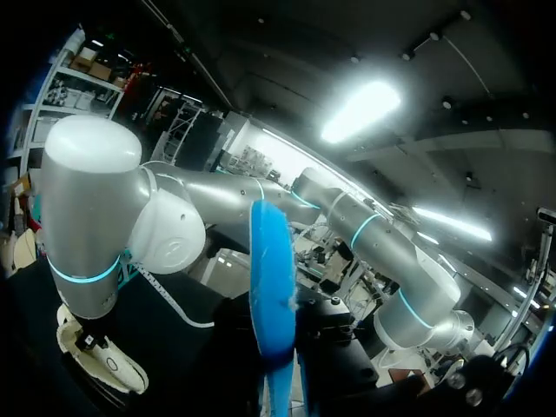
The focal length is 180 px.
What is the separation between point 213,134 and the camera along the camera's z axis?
155.8cm

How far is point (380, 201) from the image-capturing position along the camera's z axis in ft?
12.487

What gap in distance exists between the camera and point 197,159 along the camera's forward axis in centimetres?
156.8

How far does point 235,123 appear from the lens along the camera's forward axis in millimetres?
3787

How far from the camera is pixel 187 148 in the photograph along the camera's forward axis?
1.568 m

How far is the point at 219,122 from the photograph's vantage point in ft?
5.092

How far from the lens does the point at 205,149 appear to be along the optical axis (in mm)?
1565

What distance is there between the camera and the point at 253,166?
12.598 feet
